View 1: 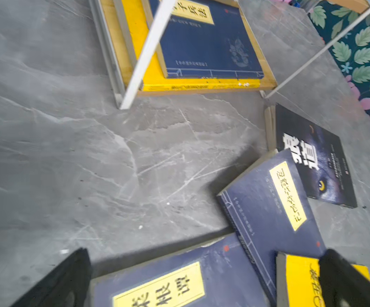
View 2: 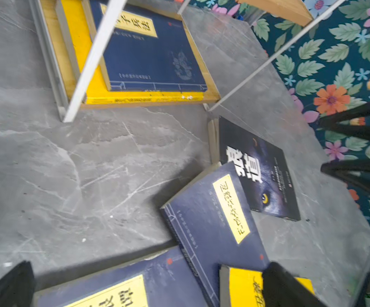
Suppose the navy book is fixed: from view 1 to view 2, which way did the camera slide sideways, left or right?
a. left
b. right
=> b
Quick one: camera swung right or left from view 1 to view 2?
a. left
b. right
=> b
